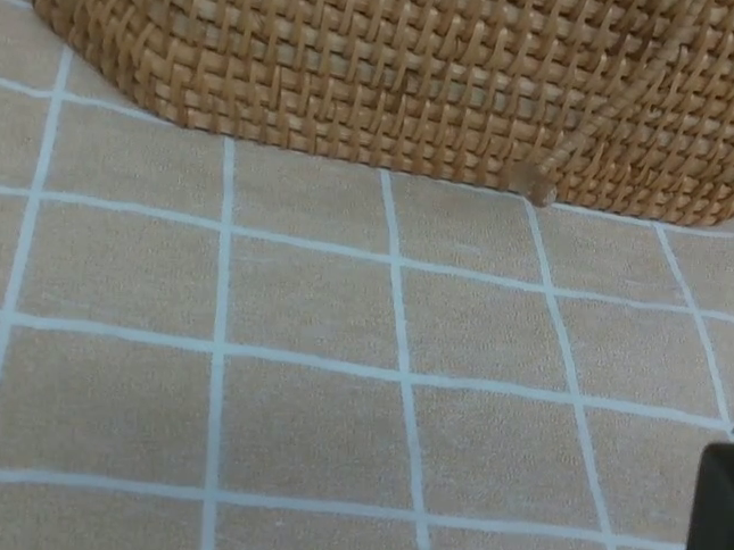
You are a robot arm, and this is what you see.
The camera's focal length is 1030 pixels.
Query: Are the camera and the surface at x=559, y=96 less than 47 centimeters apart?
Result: yes
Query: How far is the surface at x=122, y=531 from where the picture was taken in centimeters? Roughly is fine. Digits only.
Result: 20
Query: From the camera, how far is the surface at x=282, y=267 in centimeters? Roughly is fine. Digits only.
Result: 27
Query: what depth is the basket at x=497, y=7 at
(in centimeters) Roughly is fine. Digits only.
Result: 26
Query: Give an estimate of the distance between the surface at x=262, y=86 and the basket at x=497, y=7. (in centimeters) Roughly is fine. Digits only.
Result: 6
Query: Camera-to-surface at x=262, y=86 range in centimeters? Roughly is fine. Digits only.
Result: 27
